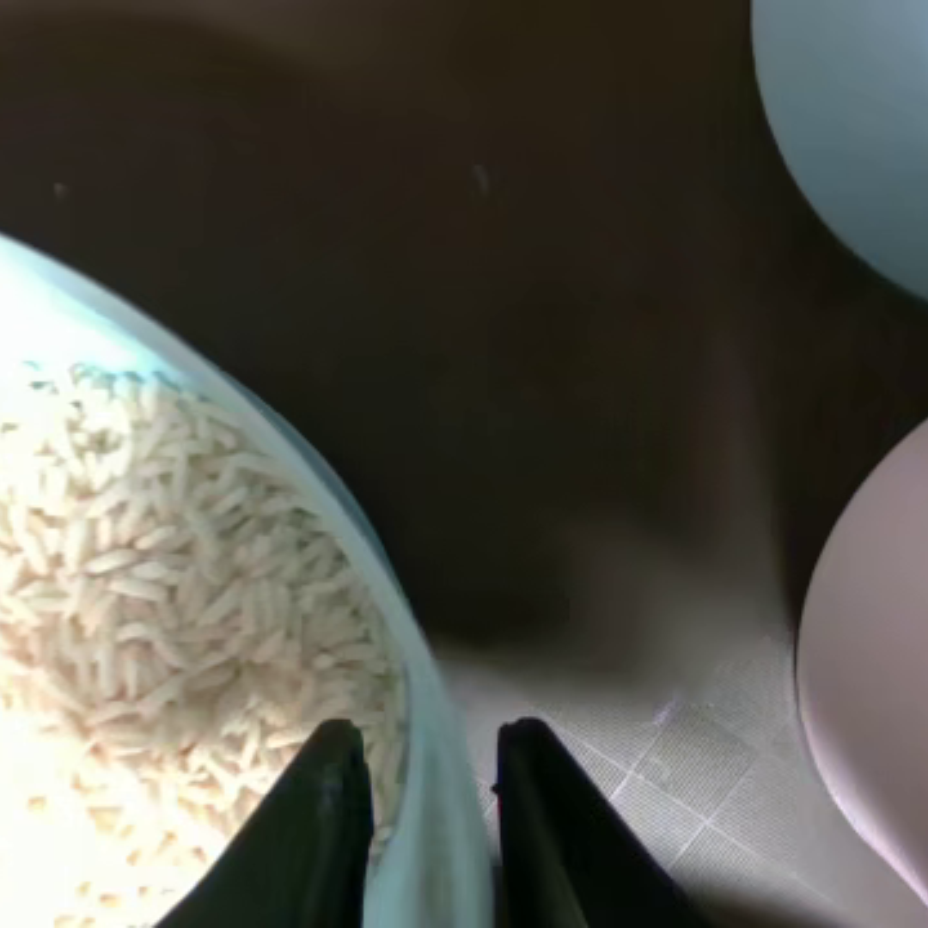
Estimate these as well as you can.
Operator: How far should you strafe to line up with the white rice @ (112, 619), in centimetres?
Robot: 3.6 cm left to line up with the white rice @ (112, 619).
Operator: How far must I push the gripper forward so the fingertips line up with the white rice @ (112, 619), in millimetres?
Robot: Close to 8 mm.
